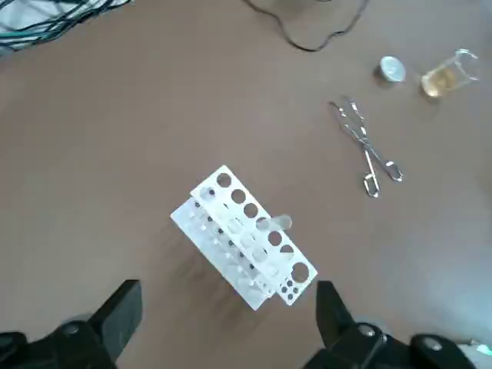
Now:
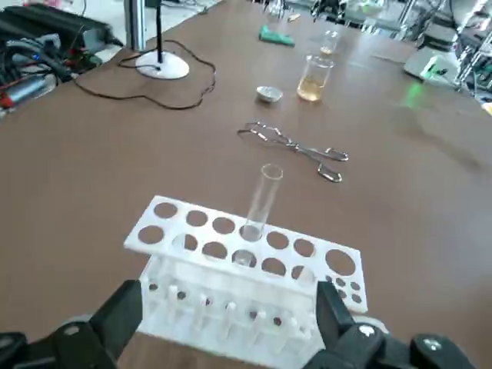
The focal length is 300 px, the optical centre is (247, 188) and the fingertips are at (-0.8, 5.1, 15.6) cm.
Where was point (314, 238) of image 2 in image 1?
[297, 249]
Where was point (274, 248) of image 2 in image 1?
[269, 242]
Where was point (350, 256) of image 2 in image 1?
[309, 272]
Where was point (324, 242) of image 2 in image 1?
[301, 255]
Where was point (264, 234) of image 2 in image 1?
[270, 230]
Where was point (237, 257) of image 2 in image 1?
[244, 236]
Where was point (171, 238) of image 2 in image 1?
[216, 203]
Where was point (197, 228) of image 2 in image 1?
[234, 204]
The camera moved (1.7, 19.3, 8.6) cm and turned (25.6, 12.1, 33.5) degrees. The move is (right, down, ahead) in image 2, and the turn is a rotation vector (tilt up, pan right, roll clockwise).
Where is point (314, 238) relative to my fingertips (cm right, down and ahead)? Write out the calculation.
Same point in image 1: (297, 249)
Lens distortion: small
With the camera's turn undone = (297, 249) rotated by (-25.6, -12.1, -33.5) degrees = (311, 373)
Disparity in y = 373 - 238 = 135 px
Pixels from centre = 373 - 188 = 185 px
Depth = (focal length · move down - pixels from centre · move ahead) / disparity = (300 · 19.3 - 185 · 8.6) / 135 = (5790 - 1591) / 135 = 4199 / 135 = 31.1 cm
Right of the camera = (x - centre x) · depth / focal length = (314 - 247) · 31.1 / 300 = 6.9 cm
Down from the camera = (y - centre y) · depth / focal length = (238 - 188) · 31.1 / 300 = 5.2 cm
From the fingertips = (right, down, depth) - fingertips = (6.9, 5.2, 31.1) - (-0.8, 5.1, 15.6) = (7.7, 0.1, 15.5) cm
Between the fingers? no
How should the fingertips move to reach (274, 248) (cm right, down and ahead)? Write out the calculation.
Same point in image 1: (269, 242)
Lens distortion: small
With the camera's turn undone = (269, 242) rotated by (-25.6, -12.1, -33.5) degrees = (281, 387)
Disparity in y = 387 - 248 = 139 px
Pixels from centre = 387 - 188 = 199 px
Depth = (focal length · move down - pixels from centre · move ahead) / disparity = (300 · 19.3 - 199 · 8.6) / 139 = (5790 - 1711.4) / 139 = 4078.6 / 139 = 29.3 cm
Right of the camera = (x - centre x) · depth / focal length = (274 - 247) · 29.3 / 300 = 2.6 cm
Down from the camera = (y - centre y) · depth / focal length = (248 - 188) · 29.3 / 300 = 5.9 cm
From the fingertips = (right, down, depth) - fingertips = (2.6, 5.9, 29.3) - (-0.8, 5.1, 15.6) = (3.4, 0.8, 13.7) cm
Between the fingers? no
